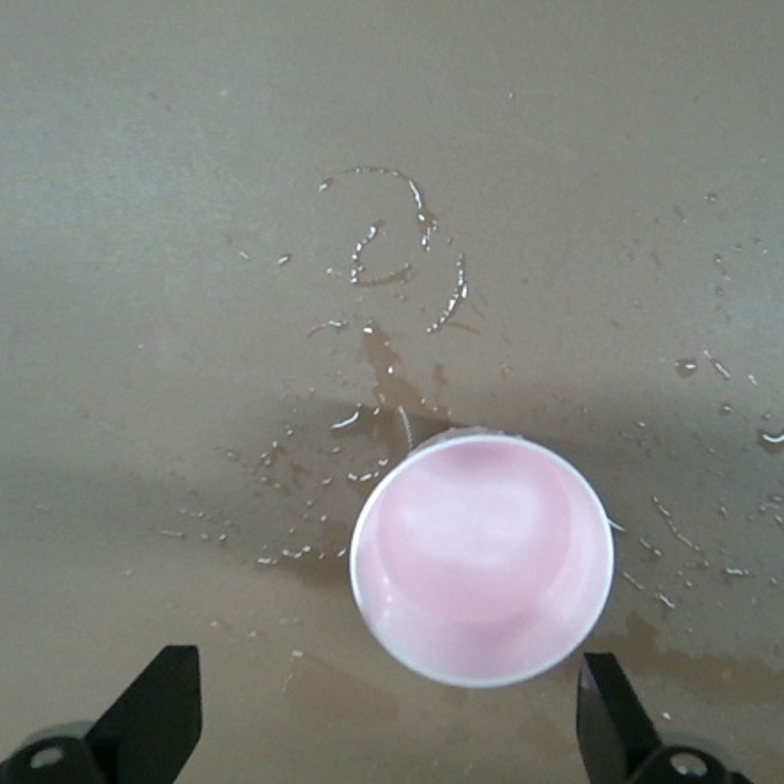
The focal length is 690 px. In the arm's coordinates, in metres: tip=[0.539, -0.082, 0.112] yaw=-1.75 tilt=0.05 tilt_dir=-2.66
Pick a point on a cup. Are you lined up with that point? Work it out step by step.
Cup: at (481, 554)
Spot straight below the gripper: (395, 605)
Error right in the picture ≈ 0.033 m
Error up in the picture ≈ 0.000 m
Picture right, in the arm's axes = (cos(yaw), sin(yaw)) = (cos(-1.75), sin(-1.75)) = (-0.178, -0.984)
Picture up, in the arm's axes = (-sin(yaw), cos(yaw)) = (0.984, -0.178)
Move = error right × picture right + error up × picture up = 0.033 × (-0.178, -0.984) + 0.000 × (0.984, -0.178) = (-0.006, -0.032) m
New position = tip + move = (0.539, -0.082) + (-0.006, -0.032) = (0.533, -0.114) m
Distance to move = √((-0.006)² + (-0.032)²) = 0.033 m
Lined up (within 0.02 m)? 0.033 ≥ 0.02, so no
